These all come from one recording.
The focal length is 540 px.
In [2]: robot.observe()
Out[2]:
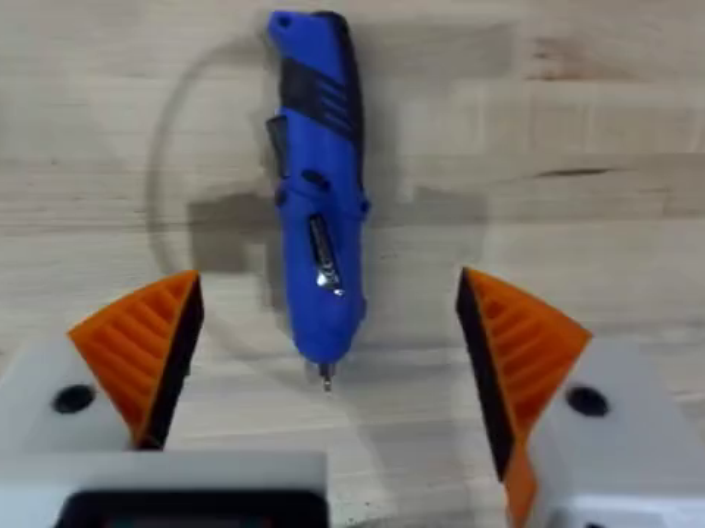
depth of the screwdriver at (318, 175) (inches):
12
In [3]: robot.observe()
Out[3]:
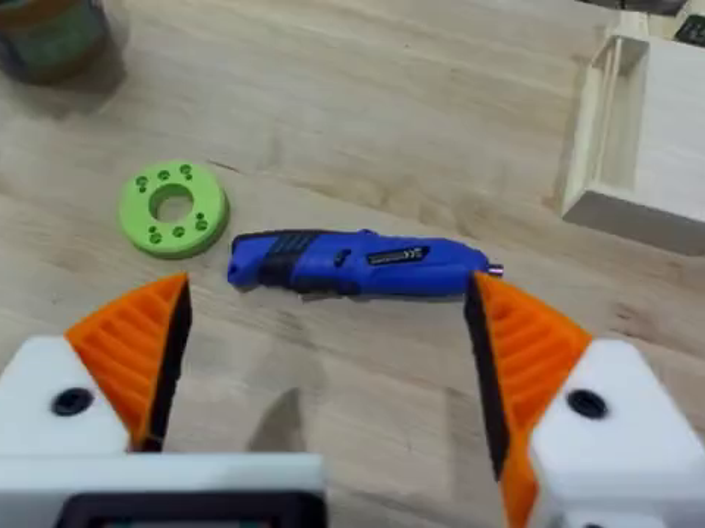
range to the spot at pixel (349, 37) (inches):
22
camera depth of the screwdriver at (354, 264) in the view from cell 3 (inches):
16
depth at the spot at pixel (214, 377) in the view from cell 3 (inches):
16
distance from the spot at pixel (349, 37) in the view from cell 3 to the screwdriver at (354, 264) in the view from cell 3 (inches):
11
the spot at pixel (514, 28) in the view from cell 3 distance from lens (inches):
23
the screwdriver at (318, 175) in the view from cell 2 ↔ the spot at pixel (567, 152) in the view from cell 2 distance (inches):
7
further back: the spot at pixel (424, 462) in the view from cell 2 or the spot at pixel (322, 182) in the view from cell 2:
spot at pixel (424, 462) in the view from cell 2
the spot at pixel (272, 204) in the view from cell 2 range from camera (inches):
13
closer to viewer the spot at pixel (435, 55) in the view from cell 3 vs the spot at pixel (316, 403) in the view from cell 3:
spot at pixel (316, 403) in the view from cell 3
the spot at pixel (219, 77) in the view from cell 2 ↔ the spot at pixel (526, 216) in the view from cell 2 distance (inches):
9
